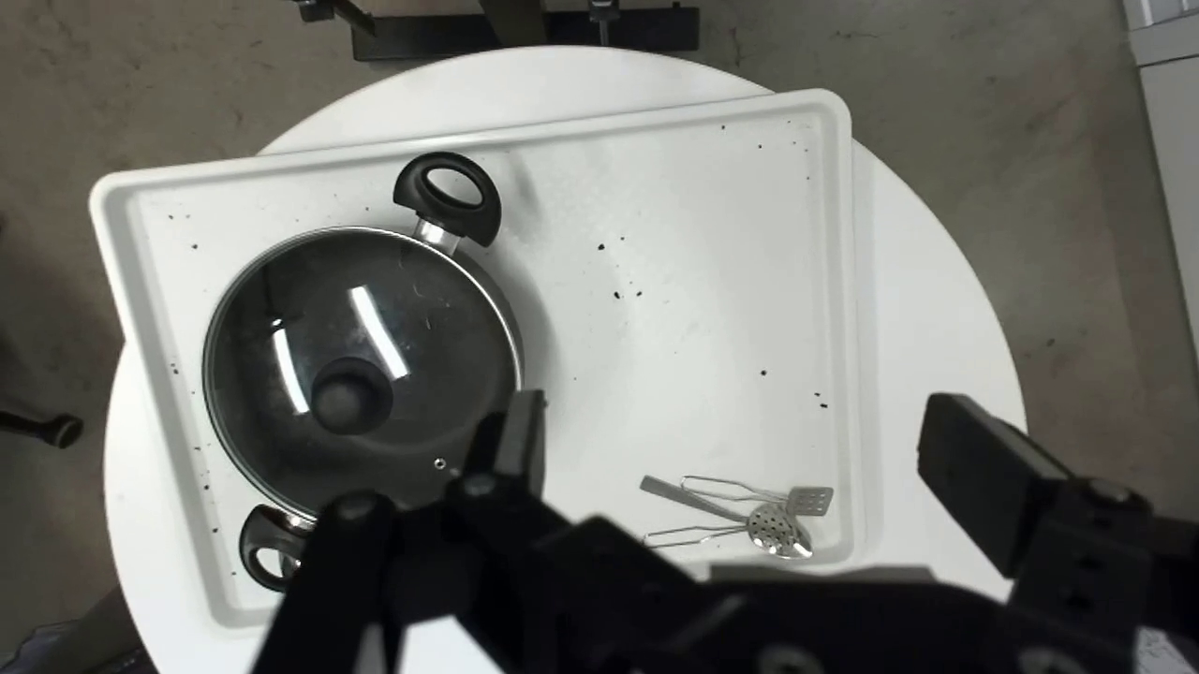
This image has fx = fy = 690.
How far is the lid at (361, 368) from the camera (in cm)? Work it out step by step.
Actual span ≈ 25.3 cm
Opposite edges: (207, 407), (507, 333)
Apparent span = √((507 - 207)² + (407 - 333)²) = 309 px
Distance = focal length × actual span / apparent span = 690 × 25.3 / 309 = 56.5 cm
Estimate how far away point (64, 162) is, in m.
1.339
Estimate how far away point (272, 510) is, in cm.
59.8
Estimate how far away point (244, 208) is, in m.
0.611
